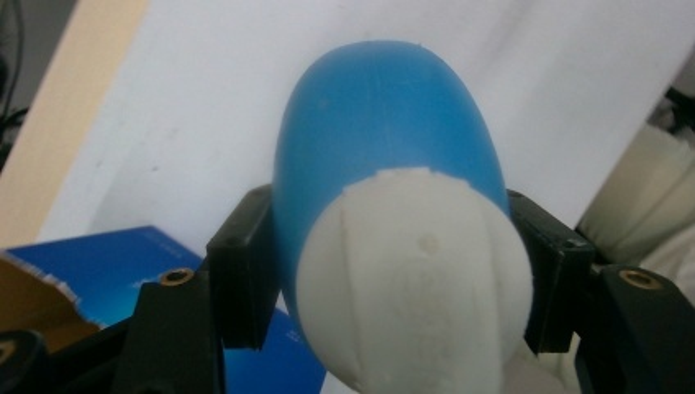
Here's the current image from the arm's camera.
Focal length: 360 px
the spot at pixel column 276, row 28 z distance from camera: 37 cm
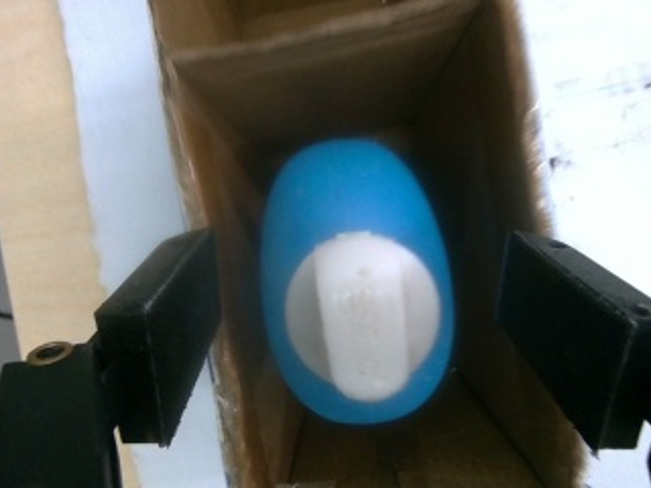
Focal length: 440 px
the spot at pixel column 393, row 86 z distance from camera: 17 cm
